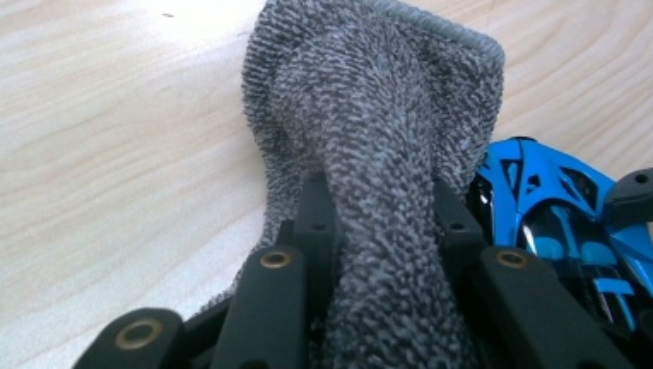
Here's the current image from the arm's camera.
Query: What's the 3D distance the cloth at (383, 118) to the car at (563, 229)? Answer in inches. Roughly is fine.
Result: 3
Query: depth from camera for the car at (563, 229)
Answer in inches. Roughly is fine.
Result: 5
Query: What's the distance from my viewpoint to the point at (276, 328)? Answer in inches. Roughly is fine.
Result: 2
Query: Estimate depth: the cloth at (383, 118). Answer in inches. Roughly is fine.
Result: 3
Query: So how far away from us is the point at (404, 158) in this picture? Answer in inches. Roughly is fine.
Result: 3
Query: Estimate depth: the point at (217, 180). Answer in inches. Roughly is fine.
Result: 5
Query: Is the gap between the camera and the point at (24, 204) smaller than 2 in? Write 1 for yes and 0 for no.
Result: 0
